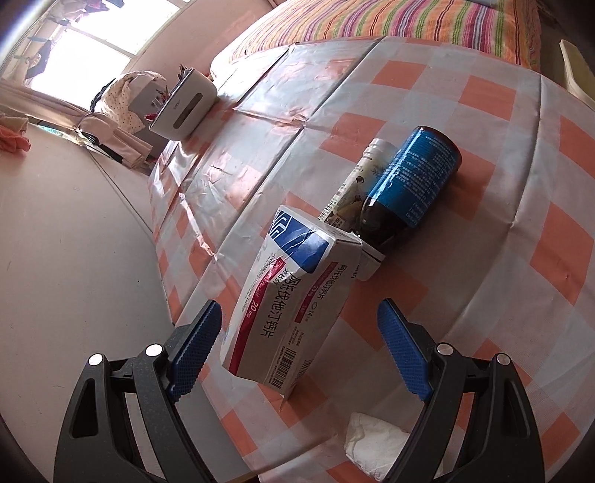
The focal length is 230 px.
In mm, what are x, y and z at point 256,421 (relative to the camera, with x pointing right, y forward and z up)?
(-44, 180, -181)

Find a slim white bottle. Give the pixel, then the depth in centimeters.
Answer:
(357, 186), 15.9 centimeters

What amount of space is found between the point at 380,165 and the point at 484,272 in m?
0.107

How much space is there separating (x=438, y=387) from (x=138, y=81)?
211.2 cm

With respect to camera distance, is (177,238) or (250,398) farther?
(177,238)

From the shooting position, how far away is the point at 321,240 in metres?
0.119

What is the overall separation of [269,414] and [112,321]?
45.3 cm

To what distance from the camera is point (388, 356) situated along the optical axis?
0.454 ft

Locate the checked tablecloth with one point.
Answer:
(502, 260)

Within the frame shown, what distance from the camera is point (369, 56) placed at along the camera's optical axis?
0.231 metres

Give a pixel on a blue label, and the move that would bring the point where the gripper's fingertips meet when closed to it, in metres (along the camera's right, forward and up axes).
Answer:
(413,190), offset (0.068, -0.009, 0.067)

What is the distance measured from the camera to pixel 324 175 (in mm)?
217

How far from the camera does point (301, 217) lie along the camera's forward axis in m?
0.145

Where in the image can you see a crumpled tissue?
[376,442]

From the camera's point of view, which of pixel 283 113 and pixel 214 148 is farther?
pixel 214 148

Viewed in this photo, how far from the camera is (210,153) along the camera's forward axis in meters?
0.401

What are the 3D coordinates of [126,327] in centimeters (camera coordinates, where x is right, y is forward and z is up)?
(-40.4, 40.0, -19.6)

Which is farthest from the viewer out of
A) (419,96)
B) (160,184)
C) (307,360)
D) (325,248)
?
(160,184)

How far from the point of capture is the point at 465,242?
0.128m

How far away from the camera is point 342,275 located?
4.95 inches

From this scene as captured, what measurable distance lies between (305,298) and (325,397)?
93mm
